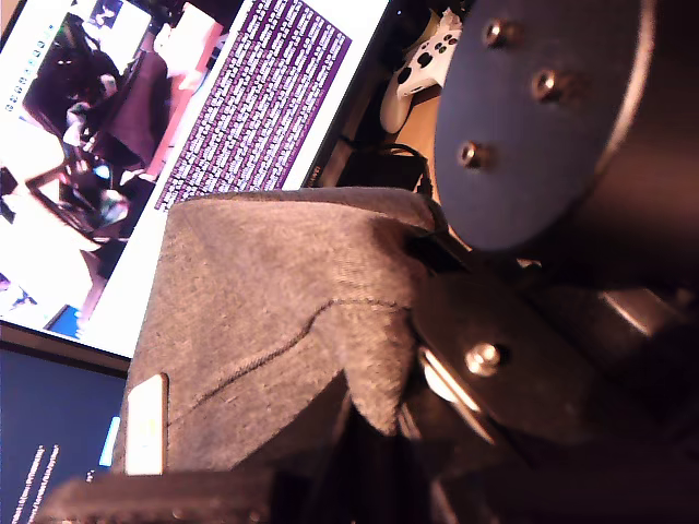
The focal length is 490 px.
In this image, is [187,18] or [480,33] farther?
[187,18]

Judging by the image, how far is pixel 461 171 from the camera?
11.0cm

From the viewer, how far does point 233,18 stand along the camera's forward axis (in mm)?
524

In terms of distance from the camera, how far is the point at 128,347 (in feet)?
1.740

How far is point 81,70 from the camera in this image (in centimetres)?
46.7

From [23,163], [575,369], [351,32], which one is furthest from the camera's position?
[351,32]

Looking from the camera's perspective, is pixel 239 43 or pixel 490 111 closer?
pixel 490 111

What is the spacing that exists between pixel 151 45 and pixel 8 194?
0.196 m

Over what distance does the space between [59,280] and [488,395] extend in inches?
19.98

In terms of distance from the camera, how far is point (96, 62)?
472mm

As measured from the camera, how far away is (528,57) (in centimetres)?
9.0

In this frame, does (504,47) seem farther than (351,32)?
No

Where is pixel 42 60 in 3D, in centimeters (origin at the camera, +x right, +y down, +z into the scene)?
(-28.8, -18.9, 45.1)

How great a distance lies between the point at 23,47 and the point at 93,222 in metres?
0.165

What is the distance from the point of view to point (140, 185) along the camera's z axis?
0.509m

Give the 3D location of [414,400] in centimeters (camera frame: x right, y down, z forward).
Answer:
(1.2, 2.8, 10.3)

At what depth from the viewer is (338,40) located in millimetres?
587

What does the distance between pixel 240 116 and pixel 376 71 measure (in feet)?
0.780

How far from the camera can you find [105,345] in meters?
0.518

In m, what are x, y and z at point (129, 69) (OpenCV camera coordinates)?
(-0.223, -0.195, 0.487)

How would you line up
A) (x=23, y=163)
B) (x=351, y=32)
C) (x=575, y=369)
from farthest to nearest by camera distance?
(x=351, y=32) > (x=23, y=163) > (x=575, y=369)

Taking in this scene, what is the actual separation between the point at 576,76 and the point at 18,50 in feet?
1.714

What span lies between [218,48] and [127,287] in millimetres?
269
